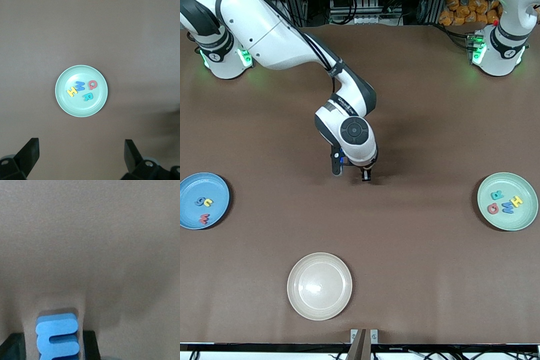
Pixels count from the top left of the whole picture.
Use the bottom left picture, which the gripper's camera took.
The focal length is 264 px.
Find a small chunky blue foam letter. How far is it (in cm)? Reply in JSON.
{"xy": [56, 348], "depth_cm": 14.4}
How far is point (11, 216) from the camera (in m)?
0.139
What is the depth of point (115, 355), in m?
0.165
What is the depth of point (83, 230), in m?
0.146
